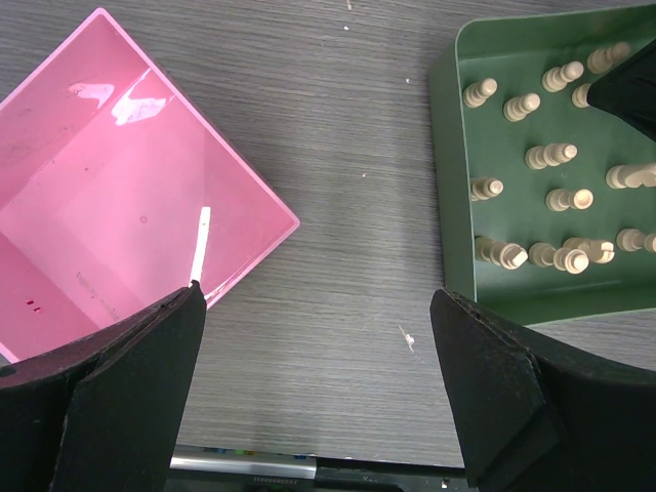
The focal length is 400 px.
Distance of the spot at (479, 116) from the lens?
1. 28.4 cm 2. 4.2 cm 3. 15.1 cm 4. 8.0 cm
-> 1
Work out how far the spot at (291, 477) is from the camera's viewpoint.
1. 16.3 cm 2. 57.7 cm 3. 30.7 cm
-> 3
What's the distance between the spot at (413, 71) and the spot at (479, 116)?
1. 5.6 cm 2. 2.7 cm 3. 1.3 cm
-> 1
closer one? the spot at (114, 285) / the spot at (12, 341)
1. the spot at (12, 341) 2. the spot at (114, 285)
-> 1
